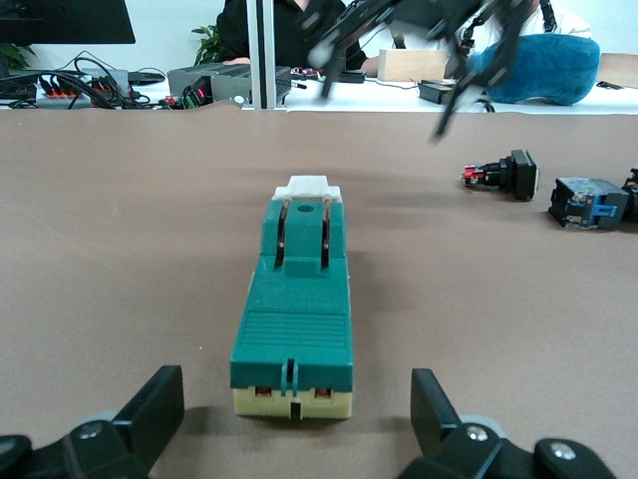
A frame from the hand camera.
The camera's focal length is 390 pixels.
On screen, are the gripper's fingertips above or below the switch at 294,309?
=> below
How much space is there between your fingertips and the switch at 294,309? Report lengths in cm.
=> 3.7 cm
